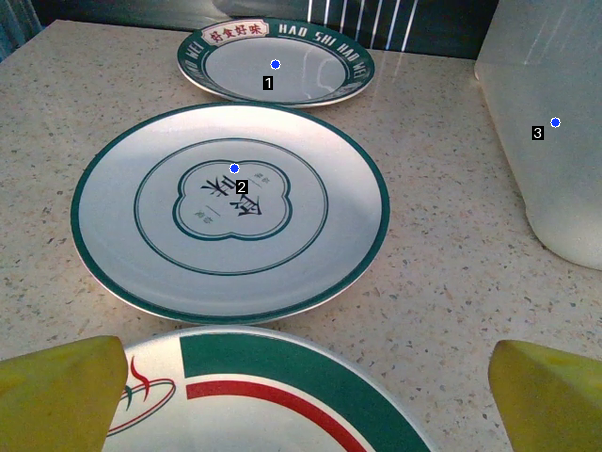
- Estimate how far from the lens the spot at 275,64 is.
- Maybe 35.5 cm.
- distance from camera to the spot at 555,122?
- 20.7 cm from the camera.
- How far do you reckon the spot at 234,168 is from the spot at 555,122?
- It's about 19.7 cm.
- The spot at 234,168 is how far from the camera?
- Its depth is about 25.0 cm.
